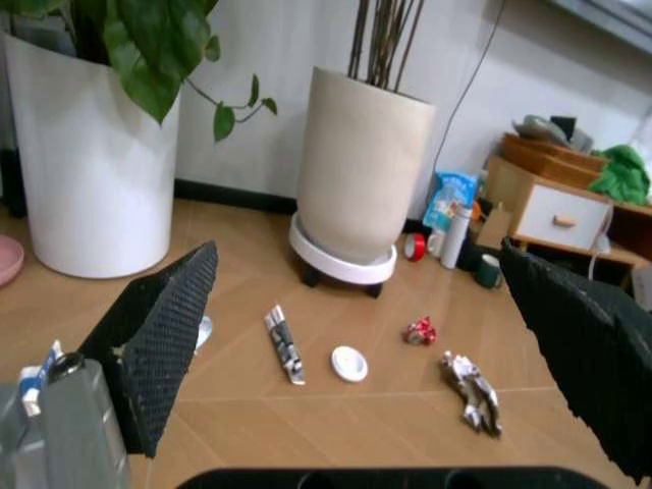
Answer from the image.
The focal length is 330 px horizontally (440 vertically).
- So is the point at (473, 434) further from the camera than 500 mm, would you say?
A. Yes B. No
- A.
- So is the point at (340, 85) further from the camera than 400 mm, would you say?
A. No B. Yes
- B.
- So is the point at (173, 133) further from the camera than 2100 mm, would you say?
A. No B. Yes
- A.
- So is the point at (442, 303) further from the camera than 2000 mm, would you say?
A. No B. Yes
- A.
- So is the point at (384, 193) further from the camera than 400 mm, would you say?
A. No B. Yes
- B.
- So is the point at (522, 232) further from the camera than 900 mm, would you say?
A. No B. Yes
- B.
